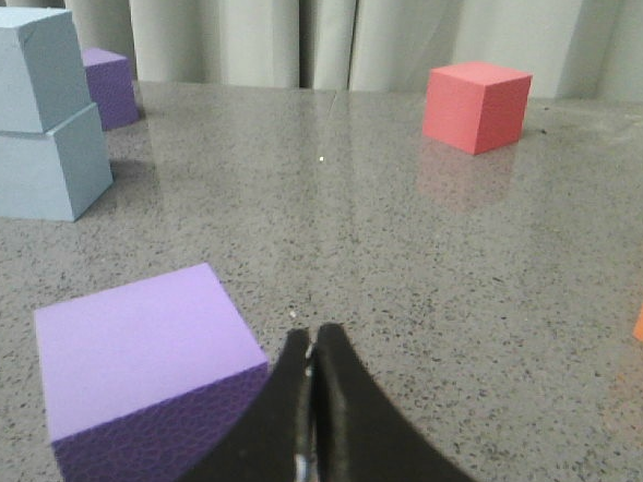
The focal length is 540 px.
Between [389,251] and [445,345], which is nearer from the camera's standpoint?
[445,345]

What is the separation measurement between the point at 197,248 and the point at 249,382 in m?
0.177

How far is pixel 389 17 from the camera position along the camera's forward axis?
576 mm

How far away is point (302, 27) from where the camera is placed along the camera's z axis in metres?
0.609

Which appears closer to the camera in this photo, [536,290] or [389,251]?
[536,290]

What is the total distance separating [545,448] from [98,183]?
0.319 m

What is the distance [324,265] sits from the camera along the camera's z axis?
1.030ft

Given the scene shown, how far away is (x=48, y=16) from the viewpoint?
31.4cm

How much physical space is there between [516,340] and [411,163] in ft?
0.697

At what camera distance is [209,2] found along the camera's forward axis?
0.615m

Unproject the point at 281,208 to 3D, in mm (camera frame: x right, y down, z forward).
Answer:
(-28, -22, 371)

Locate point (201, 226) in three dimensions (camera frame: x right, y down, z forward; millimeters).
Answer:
(-78, -10, 350)

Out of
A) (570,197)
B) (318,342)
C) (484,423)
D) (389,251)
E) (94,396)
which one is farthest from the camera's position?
(570,197)

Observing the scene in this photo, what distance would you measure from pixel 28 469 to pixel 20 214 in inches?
8.12

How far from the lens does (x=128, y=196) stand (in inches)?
15.15

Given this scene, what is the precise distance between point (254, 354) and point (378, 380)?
0.090m

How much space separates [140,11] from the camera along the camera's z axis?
60.7 cm

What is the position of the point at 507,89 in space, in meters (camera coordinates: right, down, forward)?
(0.153, -0.125, 0.443)

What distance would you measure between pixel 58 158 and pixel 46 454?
0.190 metres

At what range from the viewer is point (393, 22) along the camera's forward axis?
0.579 meters

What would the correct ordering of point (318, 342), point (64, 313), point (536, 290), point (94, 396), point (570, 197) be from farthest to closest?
1. point (570, 197)
2. point (536, 290)
3. point (64, 313)
4. point (94, 396)
5. point (318, 342)

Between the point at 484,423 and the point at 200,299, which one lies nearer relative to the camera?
the point at 200,299

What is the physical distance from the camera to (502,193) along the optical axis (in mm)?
395
